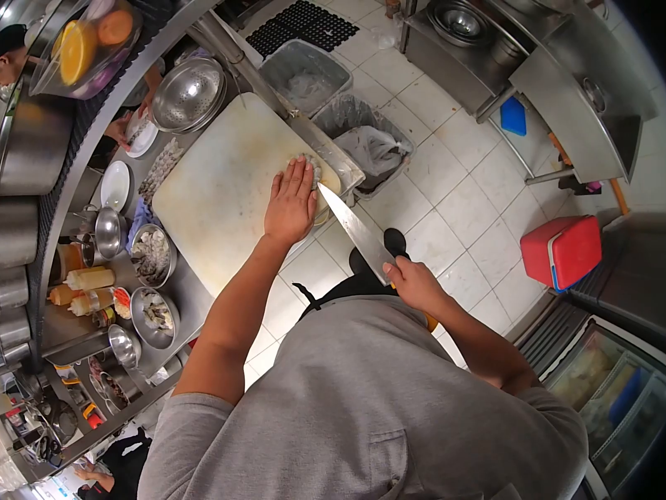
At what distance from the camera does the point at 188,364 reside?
0.873ft

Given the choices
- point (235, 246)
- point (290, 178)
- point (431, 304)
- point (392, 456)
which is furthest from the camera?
point (235, 246)

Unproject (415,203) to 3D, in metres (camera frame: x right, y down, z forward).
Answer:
(0.436, -0.243, 1.300)

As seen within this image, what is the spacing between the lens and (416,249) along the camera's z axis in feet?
4.326

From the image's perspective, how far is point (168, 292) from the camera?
637 millimetres

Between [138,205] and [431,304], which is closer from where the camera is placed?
[431,304]

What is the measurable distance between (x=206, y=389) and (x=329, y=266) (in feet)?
3.750

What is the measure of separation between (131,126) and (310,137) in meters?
0.631

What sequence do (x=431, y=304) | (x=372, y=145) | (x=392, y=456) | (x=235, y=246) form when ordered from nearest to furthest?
(x=392, y=456) < (x=431, y=304) < (x=235, y=246) < (x=372, y=145)

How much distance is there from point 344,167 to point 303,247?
87.3 cm

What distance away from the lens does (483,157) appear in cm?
118.4

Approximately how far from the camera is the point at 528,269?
124.8cm

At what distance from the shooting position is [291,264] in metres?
1.376

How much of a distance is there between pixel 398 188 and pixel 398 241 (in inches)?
11.06

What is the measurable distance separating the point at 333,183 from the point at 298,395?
37.8 centimetres

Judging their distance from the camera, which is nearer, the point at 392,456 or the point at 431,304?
the point at 392,456

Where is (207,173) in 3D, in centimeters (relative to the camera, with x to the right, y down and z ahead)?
(-28.4, -17.8, 52.3)

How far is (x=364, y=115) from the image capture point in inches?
35.35

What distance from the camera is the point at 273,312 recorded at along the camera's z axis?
149.8 centimetres

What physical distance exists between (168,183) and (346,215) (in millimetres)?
449

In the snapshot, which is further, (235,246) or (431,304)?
(235,246)

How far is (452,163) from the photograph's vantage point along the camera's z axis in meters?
1.232

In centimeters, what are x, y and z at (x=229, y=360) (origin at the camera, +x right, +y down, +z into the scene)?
(-13.0, 14.1, 28.8)
